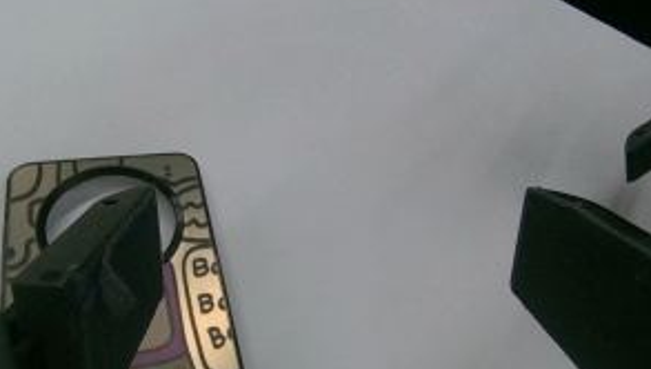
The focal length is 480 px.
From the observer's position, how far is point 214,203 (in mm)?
220

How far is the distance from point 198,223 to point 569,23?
0.361 metres

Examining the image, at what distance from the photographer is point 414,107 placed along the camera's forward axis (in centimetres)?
30.0

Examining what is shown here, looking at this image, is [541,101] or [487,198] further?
[541,101]

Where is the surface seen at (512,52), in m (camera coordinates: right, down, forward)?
(0.134, -0.095, 0.366)

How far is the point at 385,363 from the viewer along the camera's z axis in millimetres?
195

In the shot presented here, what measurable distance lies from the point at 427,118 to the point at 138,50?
172 millimetres

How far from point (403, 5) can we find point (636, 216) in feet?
0.686

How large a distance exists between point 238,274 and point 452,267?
103 mm

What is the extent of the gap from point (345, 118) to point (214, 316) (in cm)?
14.5

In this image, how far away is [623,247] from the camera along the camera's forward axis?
77mm

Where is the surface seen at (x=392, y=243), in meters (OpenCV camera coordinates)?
(0.031, 0.028, 0.233)

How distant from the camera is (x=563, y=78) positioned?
1.183ft

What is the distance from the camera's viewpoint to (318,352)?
19.0cm

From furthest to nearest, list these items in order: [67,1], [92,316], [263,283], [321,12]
1. [321,12]
2. [67,1]
3. [263,283]
4. [92,316]

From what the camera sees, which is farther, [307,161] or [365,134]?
[365,134]

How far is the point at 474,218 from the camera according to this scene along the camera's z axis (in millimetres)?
257

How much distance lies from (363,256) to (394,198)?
4.1 cm

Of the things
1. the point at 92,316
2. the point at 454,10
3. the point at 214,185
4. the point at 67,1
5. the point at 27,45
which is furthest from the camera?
the point at 454,10

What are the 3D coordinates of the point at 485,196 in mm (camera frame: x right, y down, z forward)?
(86, 7, 269)

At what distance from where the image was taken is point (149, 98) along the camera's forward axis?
0.814 ft

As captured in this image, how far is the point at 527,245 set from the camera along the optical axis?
0.099 meters

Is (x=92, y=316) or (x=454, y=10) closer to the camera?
(x=92, y=316)
